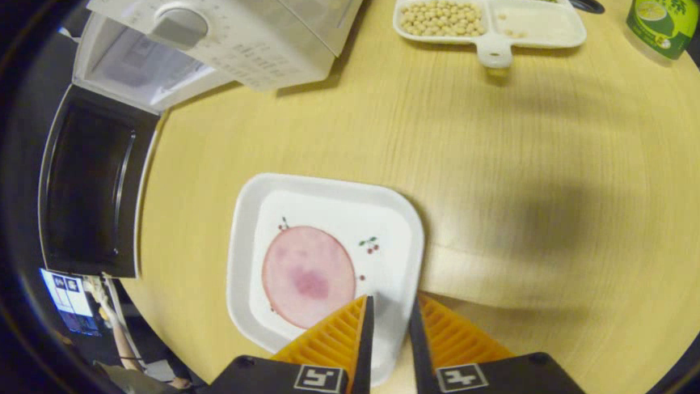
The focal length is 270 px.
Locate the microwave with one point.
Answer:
(250, 4)

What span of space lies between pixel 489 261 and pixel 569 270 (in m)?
0.05

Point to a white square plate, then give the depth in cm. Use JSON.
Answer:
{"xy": [348, 214], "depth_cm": 16.2}

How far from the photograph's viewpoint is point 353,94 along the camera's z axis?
18.4 cm

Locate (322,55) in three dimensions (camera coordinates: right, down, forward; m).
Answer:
(-0.023, -0.115, 0.161)

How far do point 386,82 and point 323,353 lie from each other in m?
0.19

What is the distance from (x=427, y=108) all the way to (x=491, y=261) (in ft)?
0.38

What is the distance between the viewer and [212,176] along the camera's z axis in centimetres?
25.2

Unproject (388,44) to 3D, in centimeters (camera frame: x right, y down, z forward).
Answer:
(2.7, -14.3, 17.8)

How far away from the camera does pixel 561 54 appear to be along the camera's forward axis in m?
0.11

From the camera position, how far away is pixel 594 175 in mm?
101

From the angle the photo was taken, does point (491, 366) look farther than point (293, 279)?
No

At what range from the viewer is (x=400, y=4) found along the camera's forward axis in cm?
16.4

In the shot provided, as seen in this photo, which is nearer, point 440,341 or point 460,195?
point 440,341

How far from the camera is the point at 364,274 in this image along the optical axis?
0.495ft

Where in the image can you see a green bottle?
(659, 4)

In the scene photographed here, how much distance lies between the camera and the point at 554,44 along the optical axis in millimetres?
109

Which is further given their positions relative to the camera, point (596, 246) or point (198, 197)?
point (198, 197)

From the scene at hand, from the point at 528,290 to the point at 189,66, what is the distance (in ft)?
1.52

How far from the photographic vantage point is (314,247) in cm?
16.8
